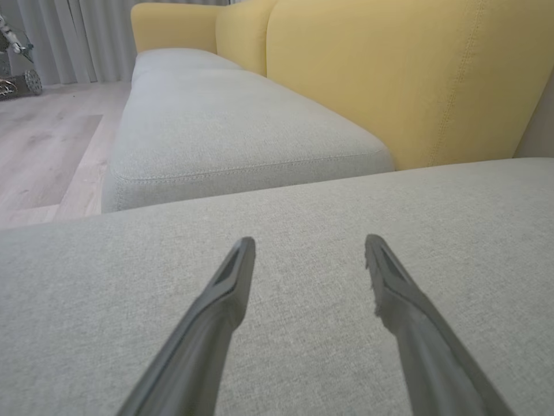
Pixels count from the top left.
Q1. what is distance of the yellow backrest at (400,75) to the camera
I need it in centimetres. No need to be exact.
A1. Roughly 60 cm from the viewpoint.

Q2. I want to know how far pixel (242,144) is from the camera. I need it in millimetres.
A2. Pixel (242,144) sits about 519 mm away.

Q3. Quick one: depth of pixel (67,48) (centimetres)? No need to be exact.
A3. It's roughly 285 cm from the lens.

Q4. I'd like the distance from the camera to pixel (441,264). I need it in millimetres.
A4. 203 mm or so.

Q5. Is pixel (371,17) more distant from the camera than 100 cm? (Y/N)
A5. N.

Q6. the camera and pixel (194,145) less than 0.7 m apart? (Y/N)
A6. Y.

